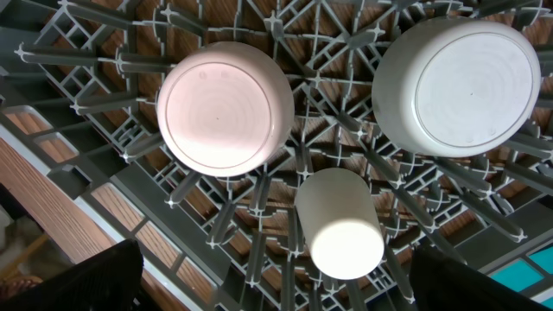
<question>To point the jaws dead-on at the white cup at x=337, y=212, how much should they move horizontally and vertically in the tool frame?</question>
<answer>right: 4.7 cm and down: 6.2 cm</answer>
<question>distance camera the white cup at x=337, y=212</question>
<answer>21.6 cm</answer>
